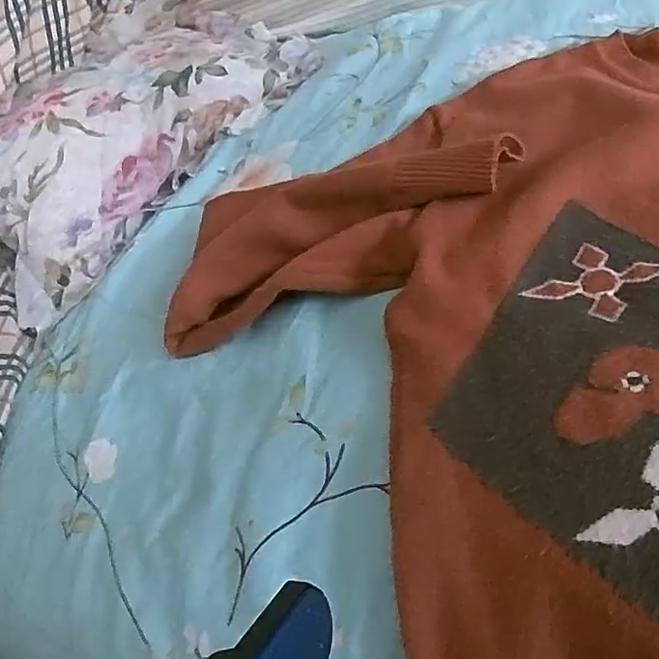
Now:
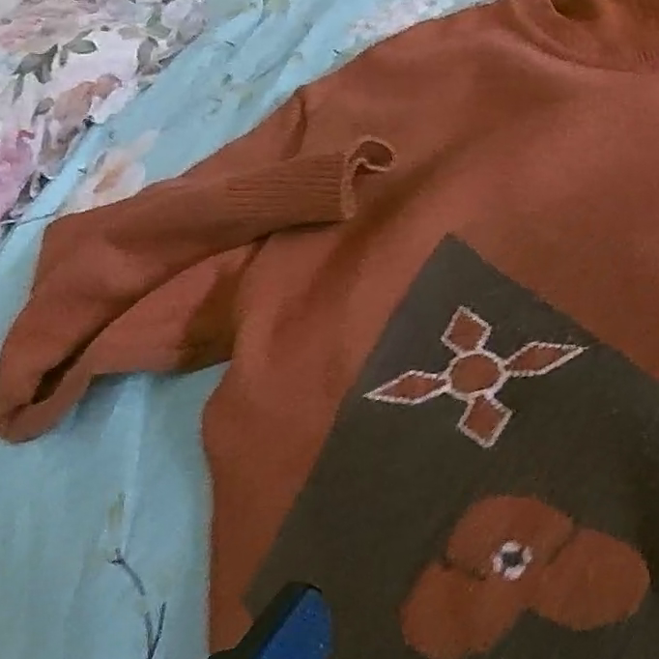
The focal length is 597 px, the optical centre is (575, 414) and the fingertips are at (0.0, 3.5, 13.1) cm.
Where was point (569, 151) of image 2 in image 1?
[651, 149]
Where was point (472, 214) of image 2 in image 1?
[585, 188]
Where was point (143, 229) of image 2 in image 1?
[322, 191]
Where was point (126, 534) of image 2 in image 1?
[307, 403]
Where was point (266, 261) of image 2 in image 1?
[430, 216]
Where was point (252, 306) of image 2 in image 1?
[425, 242]
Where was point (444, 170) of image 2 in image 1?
[560, 162]
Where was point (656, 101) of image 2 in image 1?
out of view
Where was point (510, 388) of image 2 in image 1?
[625, 289]
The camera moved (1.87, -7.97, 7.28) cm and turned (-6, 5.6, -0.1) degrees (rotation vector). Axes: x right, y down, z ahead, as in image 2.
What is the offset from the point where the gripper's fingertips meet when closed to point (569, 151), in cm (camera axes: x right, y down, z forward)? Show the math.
Match in image 1: (651, 149)
Lens distortion: too large to triangulate
Depth by eye ≈ 25.1 cm
Right of the camera ≈ -0.3 cm
Down from the camera ≈ -11.9 cm
Offset = (right, down, depth) − fingertips = (-0.3, -11.9, 25.1) − (0.0, 3.5, 13.1) = (-0.3, -15.4, 12.0) cm
Would the fingertips close on that exact spot? no
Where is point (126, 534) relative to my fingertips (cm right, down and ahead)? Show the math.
Match in image 1: (307, 403)
Lens distortion: too large to triangulate
Depth by eye ≈ 17.7 cm
Right of the camera ≈ -17.2 cm
Down from the camera ≈ 4.6 cm
Offset = (right, down, depth) − fingertips = (-17.2, 4.6, 17.7) − (0.0, 3.5, 13.1) = (-17.2, 1.1, 4.6) cm
Would the fingertips close on that exact spot? no
